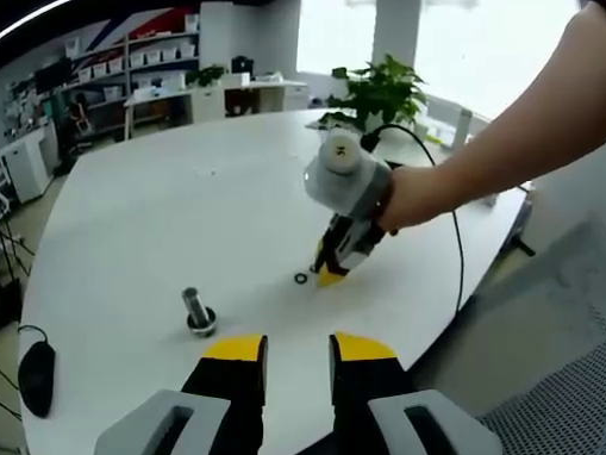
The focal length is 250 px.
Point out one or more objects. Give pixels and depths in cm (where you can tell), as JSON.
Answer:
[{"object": "upright stud", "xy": [195, 310], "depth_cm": 24.5}, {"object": "black mouse", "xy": [36, 376]}, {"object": "potted plant", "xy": [381, 92], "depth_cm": 82.2}, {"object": "grey mesh chair", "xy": [564, 350]}, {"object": "round white table", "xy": [160, 219], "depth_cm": 43.9}]

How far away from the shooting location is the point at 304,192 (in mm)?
554

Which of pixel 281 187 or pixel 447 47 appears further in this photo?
pixel 447 47

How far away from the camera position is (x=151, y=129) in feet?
10.586

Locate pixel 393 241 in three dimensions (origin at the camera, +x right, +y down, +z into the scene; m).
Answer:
(0.164, 0.025, 0.438)

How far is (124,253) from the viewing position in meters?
0.357

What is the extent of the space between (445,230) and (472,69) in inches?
97.17

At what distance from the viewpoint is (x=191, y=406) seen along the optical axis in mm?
51

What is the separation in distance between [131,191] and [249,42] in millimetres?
5407

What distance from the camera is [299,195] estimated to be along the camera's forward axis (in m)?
0.541

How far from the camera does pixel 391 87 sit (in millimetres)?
817

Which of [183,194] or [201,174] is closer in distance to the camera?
[183,194]

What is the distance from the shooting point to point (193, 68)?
402.1cm

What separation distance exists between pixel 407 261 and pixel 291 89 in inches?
123.02

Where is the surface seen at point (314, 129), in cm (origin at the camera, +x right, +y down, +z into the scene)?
(5.1, -40.7, 99.4)

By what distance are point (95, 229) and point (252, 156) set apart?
472mm

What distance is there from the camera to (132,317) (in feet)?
0.874

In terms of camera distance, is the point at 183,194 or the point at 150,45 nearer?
the point at 183,194
